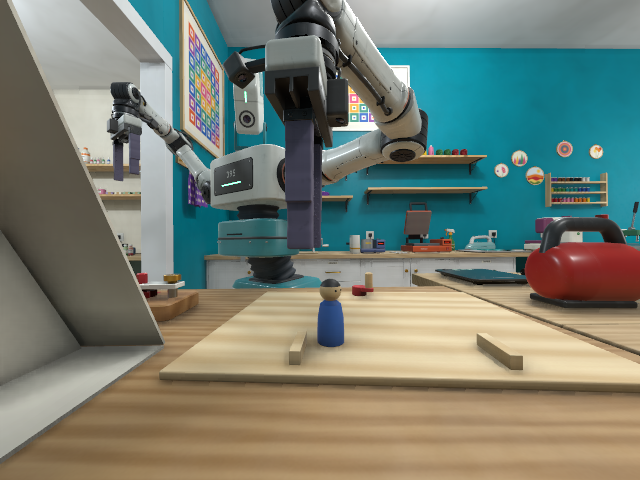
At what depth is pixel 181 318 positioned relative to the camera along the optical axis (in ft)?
1.240

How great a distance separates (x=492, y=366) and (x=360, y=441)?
0.138 m

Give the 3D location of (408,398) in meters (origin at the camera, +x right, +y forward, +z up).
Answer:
(0.063, 0.183, -0.113)

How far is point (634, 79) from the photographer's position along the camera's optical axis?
9.214 feet

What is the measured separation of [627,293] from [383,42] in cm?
316.2

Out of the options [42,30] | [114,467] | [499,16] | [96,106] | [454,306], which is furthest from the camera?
[96,106]

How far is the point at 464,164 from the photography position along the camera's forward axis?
2.773m

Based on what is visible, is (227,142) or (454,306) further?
(227,142)

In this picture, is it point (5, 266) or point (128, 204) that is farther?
point (128, 204)

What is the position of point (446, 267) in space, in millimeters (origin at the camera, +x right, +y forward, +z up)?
(1064, 2146, -231)

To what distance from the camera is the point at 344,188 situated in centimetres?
275.0

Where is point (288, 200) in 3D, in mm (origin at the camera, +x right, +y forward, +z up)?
(-29, 236, 37)

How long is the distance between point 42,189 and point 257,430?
22.7 centimetres

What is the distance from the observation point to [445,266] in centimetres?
214.6

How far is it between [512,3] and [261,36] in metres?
2.325

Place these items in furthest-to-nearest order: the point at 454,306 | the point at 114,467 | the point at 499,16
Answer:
the point at 499,16
the point at 454,306
the point at 114,467

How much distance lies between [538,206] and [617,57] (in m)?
1.866

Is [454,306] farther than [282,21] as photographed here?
Yes

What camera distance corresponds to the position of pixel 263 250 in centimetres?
76.2

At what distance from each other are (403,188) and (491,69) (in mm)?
1718

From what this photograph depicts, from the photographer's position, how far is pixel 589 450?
0.136 metres

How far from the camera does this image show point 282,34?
0.246 meters

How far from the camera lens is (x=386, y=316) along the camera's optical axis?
352 millimetres
